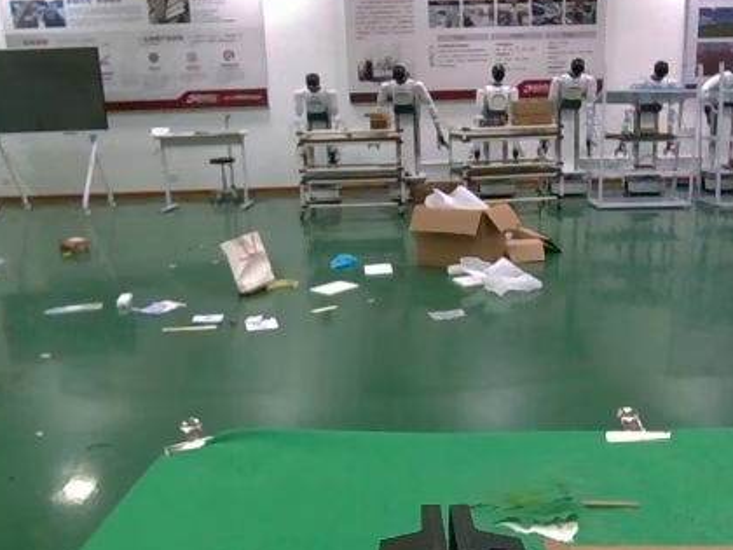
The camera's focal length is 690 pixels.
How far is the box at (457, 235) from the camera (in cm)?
434.9
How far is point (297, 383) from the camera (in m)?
2.702
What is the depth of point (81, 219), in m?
5.738
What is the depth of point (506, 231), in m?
4.302
